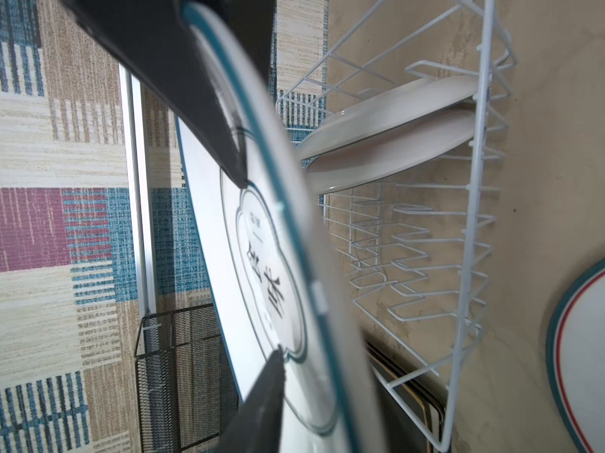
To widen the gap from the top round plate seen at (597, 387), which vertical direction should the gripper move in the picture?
Up.

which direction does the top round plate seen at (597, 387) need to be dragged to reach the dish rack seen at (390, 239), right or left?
Left.

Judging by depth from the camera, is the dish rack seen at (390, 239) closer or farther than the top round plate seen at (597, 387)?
Farther.

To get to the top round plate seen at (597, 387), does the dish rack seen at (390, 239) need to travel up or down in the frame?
Down.

